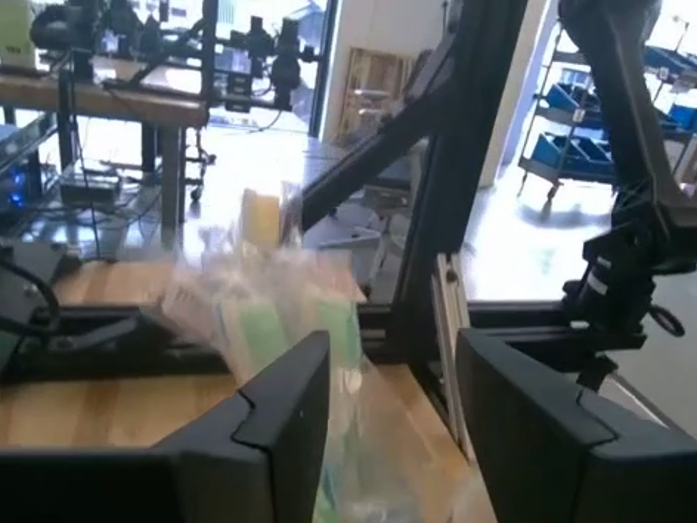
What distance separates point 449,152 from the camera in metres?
0.345

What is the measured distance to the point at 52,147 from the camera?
2498 millimetres

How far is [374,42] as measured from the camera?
163.27 inches

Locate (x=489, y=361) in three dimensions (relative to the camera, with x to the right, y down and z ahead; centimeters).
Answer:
(2.5, 1.8, 8.6)

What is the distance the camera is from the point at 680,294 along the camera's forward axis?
3.019m

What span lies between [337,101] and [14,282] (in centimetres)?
413.8

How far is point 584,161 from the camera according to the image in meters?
3.896

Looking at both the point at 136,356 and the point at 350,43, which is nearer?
the point at 136,356

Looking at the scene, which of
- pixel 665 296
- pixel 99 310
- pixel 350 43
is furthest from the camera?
pixel 350 43

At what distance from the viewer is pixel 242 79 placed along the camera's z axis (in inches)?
82.24

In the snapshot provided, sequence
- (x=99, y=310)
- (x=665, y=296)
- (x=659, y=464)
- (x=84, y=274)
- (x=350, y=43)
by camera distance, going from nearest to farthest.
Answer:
(x=659, y=464) < (x=99, y=310) < (x=84, y=274) < (x=665, y=296) < (x=350, y=43)

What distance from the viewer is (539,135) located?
13.429 feet

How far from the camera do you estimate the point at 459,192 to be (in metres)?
0.360

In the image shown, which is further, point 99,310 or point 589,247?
point 589,247

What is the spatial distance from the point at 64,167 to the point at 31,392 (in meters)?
2.546

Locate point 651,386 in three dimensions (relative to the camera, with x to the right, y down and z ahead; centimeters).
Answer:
(129.7, 53.4, 200.5)

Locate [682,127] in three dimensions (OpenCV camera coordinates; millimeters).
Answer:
(3317, -1325, 4657)

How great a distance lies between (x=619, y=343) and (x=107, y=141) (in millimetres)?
3006

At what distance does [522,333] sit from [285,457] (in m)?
0.441

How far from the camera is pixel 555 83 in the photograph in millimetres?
4102

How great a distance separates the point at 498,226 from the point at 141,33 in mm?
2552

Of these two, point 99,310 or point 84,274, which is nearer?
point 99,310

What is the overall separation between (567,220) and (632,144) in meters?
3.727
